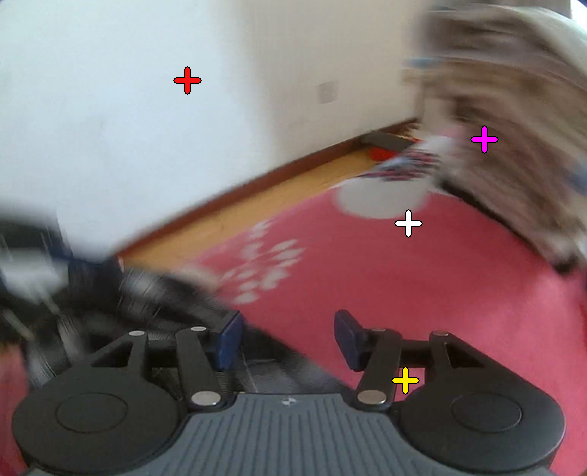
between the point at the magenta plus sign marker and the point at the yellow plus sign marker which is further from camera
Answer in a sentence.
I think the point at the magenta plus sign marker.
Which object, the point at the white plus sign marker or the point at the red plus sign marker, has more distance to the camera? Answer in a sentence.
It's the point at the red plus sign marker.
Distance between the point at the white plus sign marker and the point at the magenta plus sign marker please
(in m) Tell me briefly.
Roughly 0.130 metres.
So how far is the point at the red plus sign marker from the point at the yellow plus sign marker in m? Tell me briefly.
About 0.884 metres apart.
